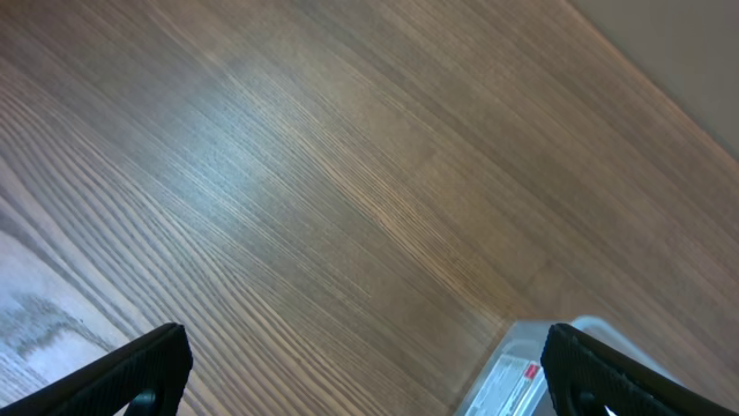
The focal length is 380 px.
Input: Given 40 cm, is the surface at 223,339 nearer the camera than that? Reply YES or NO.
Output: YES.
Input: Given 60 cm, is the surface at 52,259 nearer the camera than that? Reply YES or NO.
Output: YES.
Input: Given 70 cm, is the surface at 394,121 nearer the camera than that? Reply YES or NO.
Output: YES.
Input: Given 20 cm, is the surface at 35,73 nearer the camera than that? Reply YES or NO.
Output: NO.
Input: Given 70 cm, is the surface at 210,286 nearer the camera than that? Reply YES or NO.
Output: YES.
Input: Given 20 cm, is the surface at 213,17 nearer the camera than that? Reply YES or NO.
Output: NO.
